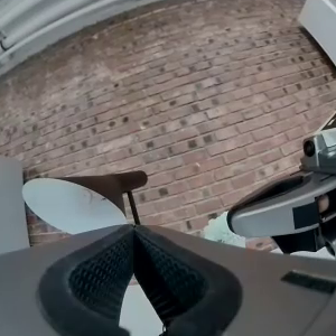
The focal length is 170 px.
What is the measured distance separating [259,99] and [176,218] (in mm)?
747

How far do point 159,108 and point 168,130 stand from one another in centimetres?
13.0

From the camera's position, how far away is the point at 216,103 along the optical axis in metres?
0.845

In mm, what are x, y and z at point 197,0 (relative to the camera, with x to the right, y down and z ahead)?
(309, -1297, 978)

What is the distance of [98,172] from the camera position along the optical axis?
2.678ft

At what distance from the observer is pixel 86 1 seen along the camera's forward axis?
771mm

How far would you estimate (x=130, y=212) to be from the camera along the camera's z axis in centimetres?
78.4

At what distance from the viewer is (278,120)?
2.694 feet

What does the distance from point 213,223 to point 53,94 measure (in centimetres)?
117.8

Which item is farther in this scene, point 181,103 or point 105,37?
point 105,37

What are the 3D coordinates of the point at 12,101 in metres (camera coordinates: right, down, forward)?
(-1.208, -0.505, 0.913)

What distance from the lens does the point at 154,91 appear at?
0.869 meters

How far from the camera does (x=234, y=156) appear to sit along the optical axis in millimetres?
808

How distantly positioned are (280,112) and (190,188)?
62.8 cm

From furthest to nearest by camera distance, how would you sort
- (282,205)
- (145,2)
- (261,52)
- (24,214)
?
1. (145,2)
2. (261,52)
3. (24,214)
4. (282,205)

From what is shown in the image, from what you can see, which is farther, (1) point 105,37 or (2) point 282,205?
(1) point 105,37

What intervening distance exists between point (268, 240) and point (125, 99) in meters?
1.016

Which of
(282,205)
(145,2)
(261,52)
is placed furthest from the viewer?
(145,2)

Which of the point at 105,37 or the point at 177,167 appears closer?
the point at 177,167

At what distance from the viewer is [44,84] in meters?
0.917

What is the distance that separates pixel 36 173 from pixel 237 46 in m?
1.480

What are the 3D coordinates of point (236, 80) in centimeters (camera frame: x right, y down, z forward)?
(39.3, -47.2, 85.9)

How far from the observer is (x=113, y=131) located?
0.844 m
